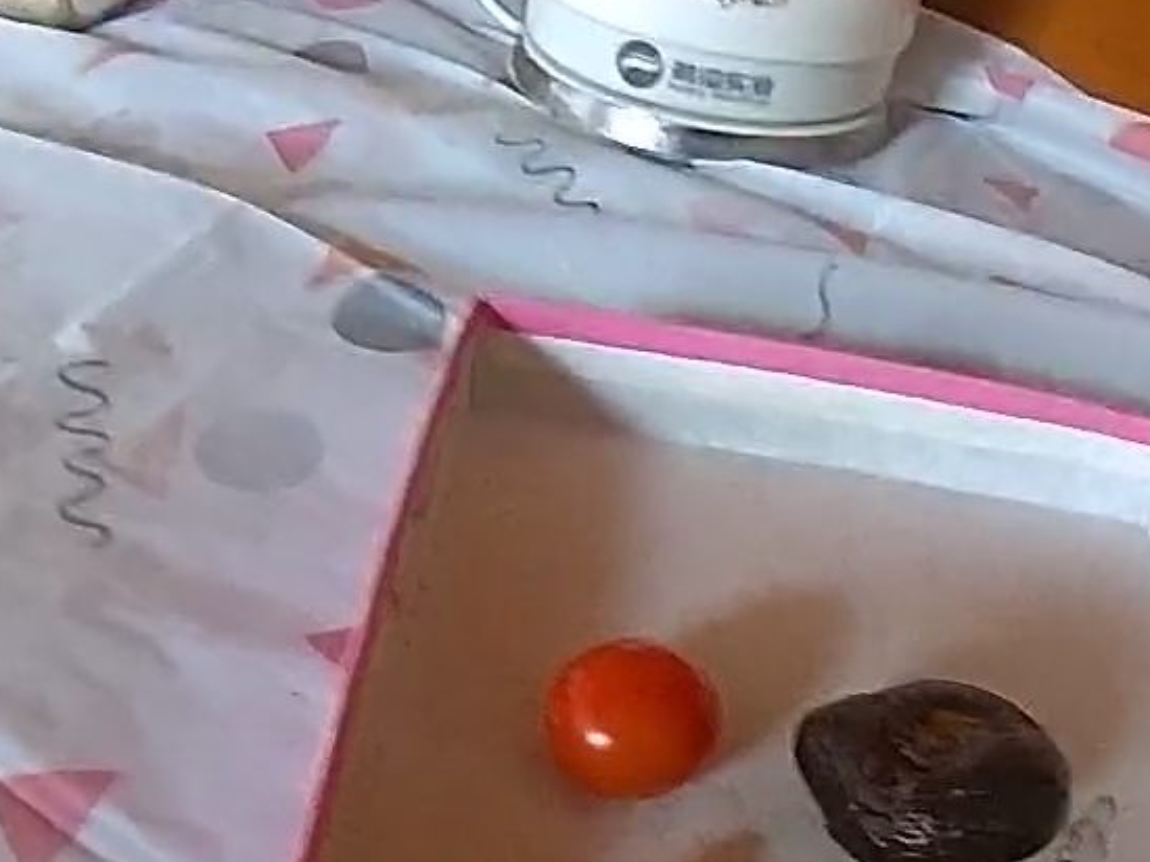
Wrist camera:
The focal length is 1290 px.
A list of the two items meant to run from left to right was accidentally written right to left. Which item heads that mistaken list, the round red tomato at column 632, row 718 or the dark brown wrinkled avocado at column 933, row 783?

the dark brown wrinkled avocado

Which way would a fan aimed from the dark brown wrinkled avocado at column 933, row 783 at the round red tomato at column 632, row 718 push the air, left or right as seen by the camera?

left

